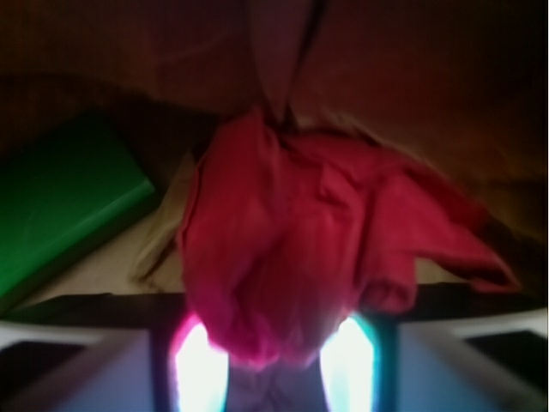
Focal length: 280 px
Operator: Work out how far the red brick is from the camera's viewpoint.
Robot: Red brick not visible.
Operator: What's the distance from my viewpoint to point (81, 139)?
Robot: 8.2 centimetres.
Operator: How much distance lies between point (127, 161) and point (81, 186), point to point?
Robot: 1.5 centimetres.
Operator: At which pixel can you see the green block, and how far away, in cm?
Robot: (60, 197), 7.7 centimetres
